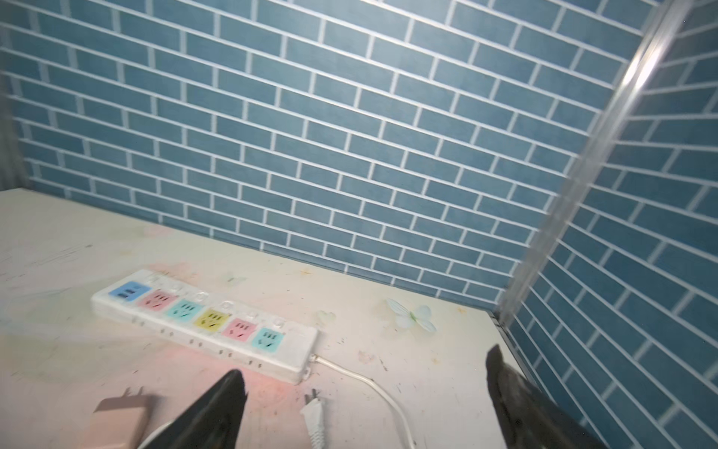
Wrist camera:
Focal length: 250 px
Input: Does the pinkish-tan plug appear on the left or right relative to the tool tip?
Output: left
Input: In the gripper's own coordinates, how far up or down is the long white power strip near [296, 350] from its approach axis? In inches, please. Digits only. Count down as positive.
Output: 8.3
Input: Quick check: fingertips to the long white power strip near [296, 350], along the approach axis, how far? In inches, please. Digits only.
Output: 7.3
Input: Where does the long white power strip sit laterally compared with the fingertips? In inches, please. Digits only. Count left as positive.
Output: 3.8
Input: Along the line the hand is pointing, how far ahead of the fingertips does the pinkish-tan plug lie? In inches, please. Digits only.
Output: 3.1
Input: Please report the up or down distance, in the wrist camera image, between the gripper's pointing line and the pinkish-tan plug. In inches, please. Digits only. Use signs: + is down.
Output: 6.8
